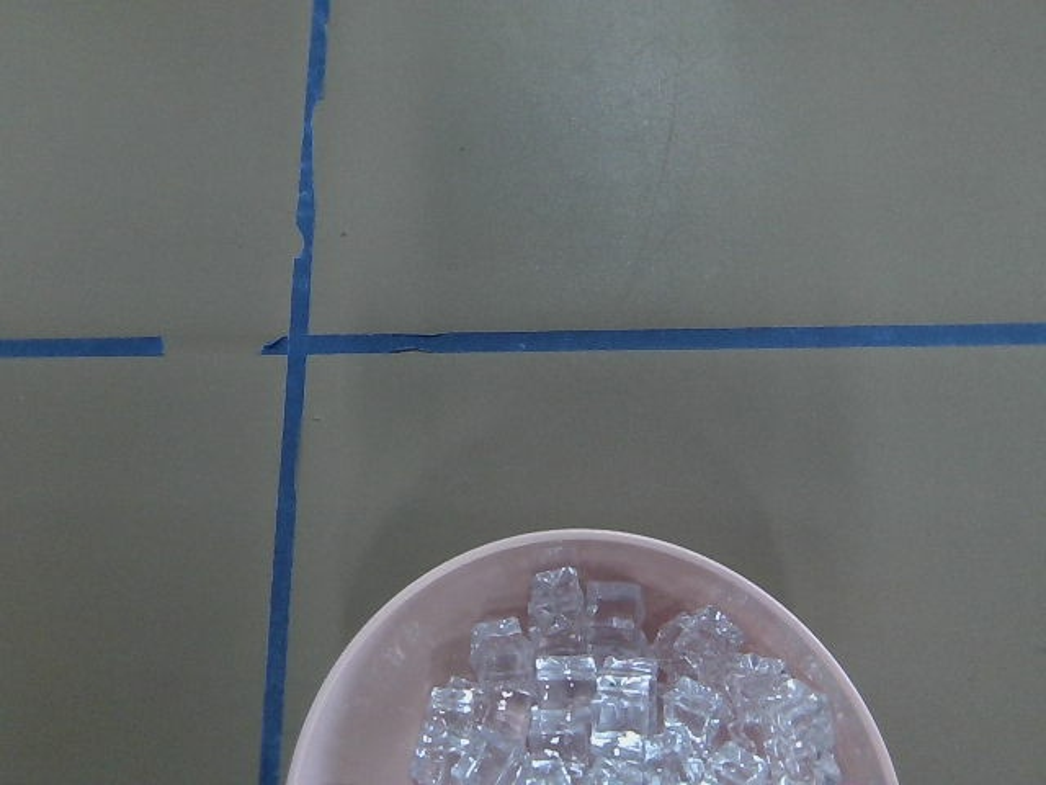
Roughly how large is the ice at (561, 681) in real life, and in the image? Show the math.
Real span ≈ 2.4 cm
Endpoints: (536, 681), (595, 681)
Span in pixels = 595 - 536 = 59 px
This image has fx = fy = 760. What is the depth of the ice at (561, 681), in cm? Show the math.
Distance from the camera = focal length × real span / span in pixels = 760 × 2.4 / 59 = 30.9 cm
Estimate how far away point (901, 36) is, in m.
0.377
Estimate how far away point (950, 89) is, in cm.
37.0
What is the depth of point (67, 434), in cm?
39.0
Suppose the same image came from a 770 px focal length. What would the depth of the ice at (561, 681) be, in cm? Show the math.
Distance from the camera = focal length × real span / span in pixels = 770 × 2.4 / 59 = 31.3 cm
